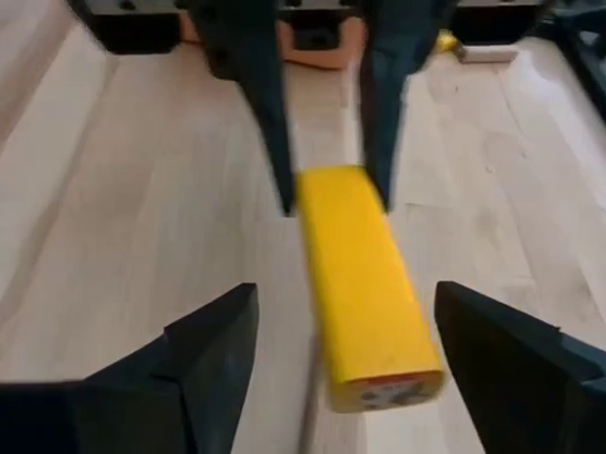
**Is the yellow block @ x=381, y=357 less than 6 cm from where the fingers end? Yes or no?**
yes

